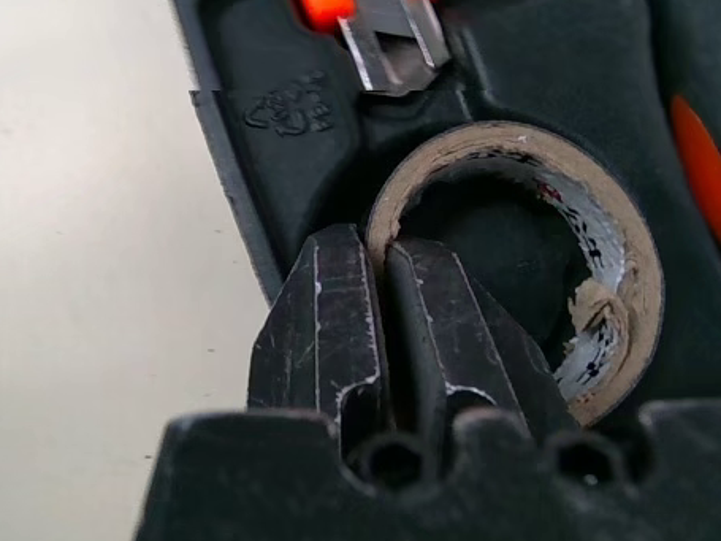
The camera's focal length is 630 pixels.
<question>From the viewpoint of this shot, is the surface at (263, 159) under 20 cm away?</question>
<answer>yep</answer>
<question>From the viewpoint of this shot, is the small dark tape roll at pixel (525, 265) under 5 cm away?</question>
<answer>nope</answer>
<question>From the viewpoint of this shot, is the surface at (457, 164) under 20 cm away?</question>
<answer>yep</answer>
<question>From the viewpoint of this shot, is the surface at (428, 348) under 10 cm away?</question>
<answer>yep</answer>
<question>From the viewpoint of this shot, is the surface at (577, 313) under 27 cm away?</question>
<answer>yep</answer>
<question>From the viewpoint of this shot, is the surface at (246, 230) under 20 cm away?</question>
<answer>yep</answer>
